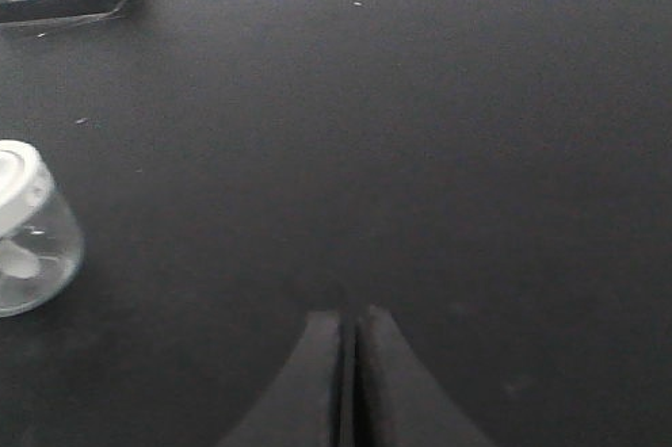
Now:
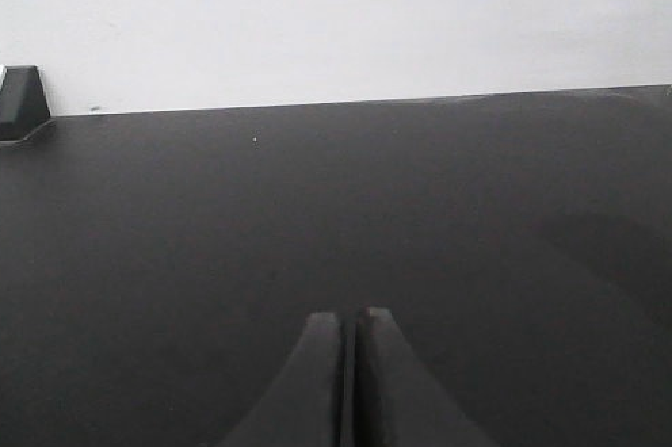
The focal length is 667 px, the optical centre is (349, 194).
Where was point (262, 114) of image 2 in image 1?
out of view
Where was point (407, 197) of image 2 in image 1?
[538, 79]
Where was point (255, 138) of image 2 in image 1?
[357, 2]
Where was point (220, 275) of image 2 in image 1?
[333, 189]
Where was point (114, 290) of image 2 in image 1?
[226, 207]
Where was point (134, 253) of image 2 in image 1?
[242, 160]
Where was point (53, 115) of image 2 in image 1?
out of view
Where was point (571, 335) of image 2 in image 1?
out of view
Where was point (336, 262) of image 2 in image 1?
[460, 171]
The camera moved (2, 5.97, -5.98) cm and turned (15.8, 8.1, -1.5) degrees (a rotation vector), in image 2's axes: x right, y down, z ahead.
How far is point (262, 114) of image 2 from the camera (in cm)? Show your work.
In image 1: out of view, so can't triangulate
Depth by eye: about 85.4 cm
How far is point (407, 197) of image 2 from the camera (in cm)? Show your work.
In image 1: (538, 79)
Lens distortion: small
Without the rotation = (538, 79) rotated by (-15.8, -8.1, 1.5) degrees = (438, 269)
Shift in y = 269 - 197 = 72 px
Pixels from centre = 269 - 194 = 75 px
Depth = (focal length * move down - pixels from centre * move ahead) / shift = (667 * 5.97 - 75 * (-5.98)) / 72 = (3981.99 - (-448.5)) / 72 = 4430.49 / 72 = 61.5 cm
